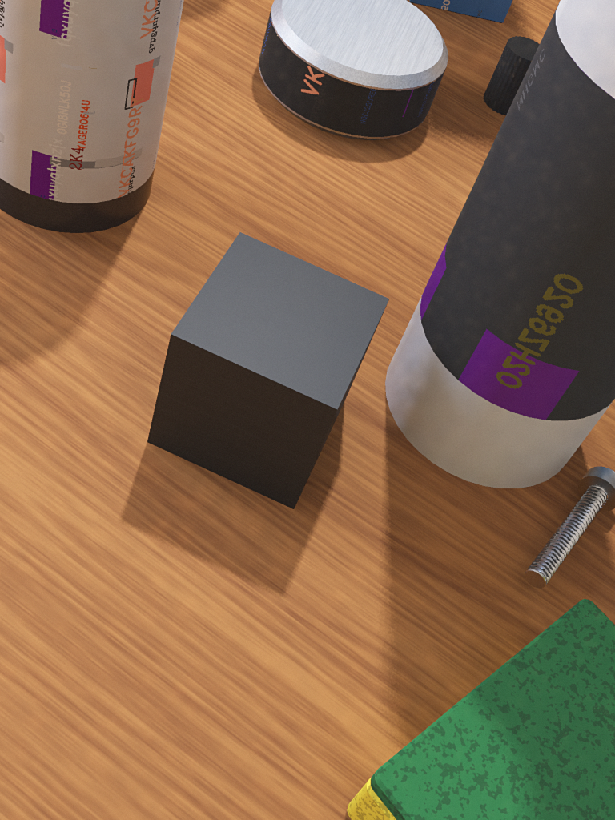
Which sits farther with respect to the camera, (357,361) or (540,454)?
(540,454)

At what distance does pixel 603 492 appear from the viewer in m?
0.366

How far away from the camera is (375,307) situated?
334 mm

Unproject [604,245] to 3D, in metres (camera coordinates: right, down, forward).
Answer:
(0.081, -0.045, 0.285)

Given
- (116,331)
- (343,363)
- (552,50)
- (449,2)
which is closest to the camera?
(552,50)

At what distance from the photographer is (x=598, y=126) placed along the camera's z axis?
266 millimetres

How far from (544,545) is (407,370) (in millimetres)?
76

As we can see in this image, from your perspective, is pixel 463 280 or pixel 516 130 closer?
pixel 516 130

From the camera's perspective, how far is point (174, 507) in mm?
332

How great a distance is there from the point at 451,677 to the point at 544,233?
0.136 m

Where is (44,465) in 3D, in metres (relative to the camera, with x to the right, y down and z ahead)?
(-0.083, 0.018, 0.329)

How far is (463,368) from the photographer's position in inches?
13.30

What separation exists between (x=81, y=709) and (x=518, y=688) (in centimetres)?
12.0

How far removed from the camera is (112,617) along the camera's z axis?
303mm

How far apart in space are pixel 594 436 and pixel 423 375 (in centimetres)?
8.5

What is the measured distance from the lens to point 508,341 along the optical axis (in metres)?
0.320

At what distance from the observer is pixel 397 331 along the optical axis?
0.408 m
